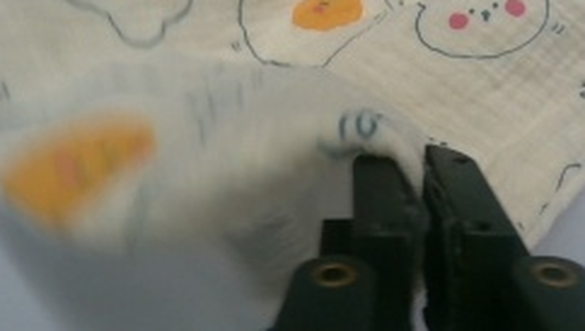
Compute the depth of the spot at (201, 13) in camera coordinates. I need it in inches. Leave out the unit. 8.7
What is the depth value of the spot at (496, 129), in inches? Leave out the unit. 7.8
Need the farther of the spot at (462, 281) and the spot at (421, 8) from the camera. spot at (421, 8)
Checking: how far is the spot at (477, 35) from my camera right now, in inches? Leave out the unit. 8.4
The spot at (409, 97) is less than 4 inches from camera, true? no
